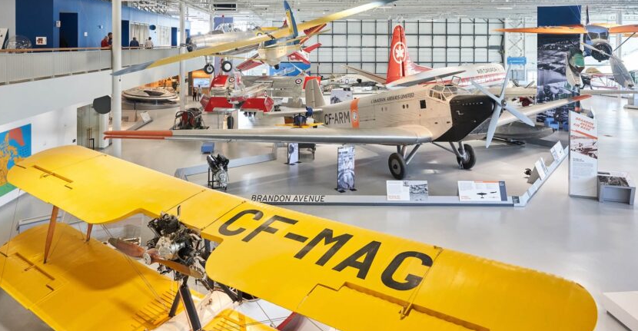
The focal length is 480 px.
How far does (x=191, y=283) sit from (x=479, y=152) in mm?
12787

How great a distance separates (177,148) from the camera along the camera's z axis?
57.0ft

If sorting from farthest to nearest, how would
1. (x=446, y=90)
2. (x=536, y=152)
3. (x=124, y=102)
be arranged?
(x=124, y=102) → (x=536, y=152) → (x=446, y=90)

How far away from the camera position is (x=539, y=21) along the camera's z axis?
20853 millimetres

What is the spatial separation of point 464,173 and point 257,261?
1118 centimetres

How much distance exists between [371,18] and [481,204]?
36229mm

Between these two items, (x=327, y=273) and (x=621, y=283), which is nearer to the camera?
(x=327, y=273)

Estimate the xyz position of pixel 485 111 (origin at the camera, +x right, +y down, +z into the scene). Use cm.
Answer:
(415, -134, 1199)

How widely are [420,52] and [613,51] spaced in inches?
1176

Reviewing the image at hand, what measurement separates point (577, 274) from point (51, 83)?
10.9 m

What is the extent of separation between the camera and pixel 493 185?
10.8m

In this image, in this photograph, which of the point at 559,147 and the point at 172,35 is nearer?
the point at 559,147

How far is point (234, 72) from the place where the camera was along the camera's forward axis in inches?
1057

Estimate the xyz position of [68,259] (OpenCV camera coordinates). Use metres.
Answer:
(-3.05, 1.15, 5.94)

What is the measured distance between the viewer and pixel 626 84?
2167 cm

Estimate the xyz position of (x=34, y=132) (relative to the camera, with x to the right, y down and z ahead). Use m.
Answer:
(-7.21, -0.84, 12.35)

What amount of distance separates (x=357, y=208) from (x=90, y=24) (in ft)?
58.1

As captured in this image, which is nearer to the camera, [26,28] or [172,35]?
[26,28]

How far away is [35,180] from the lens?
5715 millimetres

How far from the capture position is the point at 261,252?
3.74 metres

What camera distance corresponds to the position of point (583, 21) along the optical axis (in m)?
41.2

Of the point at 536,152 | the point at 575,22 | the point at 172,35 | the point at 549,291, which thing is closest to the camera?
the point at 549,291

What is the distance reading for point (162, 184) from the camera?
5385 millimetres
